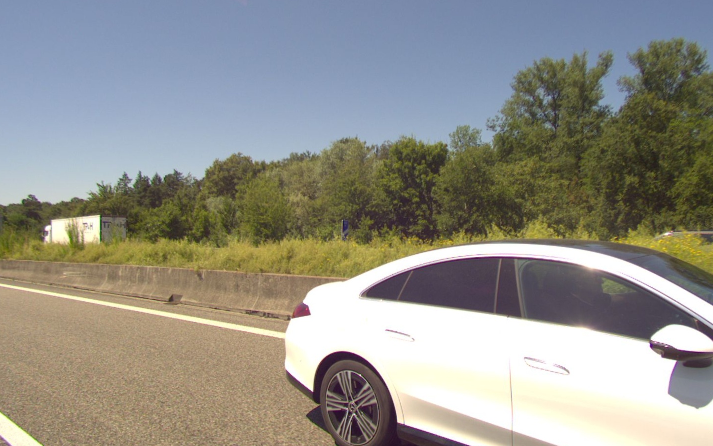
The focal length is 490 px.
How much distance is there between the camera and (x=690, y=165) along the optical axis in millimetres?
54053

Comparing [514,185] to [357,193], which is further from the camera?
[357,193]

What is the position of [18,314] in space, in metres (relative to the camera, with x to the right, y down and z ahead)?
(-7.17, 1.88, 10.37)

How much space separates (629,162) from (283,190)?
3819 cm

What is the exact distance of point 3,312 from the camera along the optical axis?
10.8 m

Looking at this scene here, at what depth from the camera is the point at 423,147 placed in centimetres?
4059

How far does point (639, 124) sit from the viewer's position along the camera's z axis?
170ft

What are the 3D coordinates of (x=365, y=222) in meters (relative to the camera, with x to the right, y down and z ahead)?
(0.72, -0.02, 38.19)

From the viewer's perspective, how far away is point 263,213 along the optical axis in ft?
146

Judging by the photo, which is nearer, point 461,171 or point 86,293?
point 86,293

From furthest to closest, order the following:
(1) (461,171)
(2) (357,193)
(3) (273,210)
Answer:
1. (3) (273,210)
2. (2) (357,193)
3. (1) (461,171)

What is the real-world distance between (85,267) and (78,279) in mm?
621

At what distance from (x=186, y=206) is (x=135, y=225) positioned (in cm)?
1635

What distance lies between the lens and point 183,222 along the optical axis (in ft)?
208

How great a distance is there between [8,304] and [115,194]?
62.0m

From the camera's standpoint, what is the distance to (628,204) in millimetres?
52906

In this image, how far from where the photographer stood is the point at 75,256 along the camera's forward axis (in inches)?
679

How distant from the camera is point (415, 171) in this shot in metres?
40.9

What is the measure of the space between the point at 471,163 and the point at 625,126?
3154cm

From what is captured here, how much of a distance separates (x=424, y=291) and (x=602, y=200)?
5879 centimetres

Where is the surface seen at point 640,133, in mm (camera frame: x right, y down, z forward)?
(30109, -9255, 52683)

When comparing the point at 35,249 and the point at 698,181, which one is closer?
the point at 35,249

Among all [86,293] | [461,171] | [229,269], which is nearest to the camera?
[229,269]
